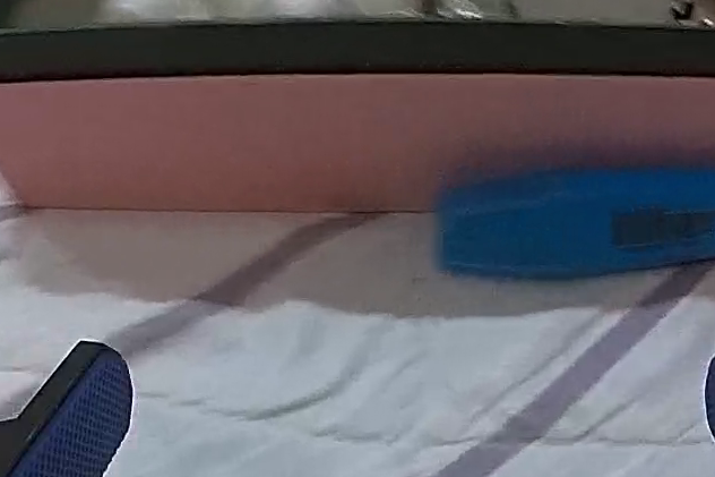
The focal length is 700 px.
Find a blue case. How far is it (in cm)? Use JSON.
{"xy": [551, 224], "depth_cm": 15.8}
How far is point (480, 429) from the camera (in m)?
0.139
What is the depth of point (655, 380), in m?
0.147
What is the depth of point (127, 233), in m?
0.167
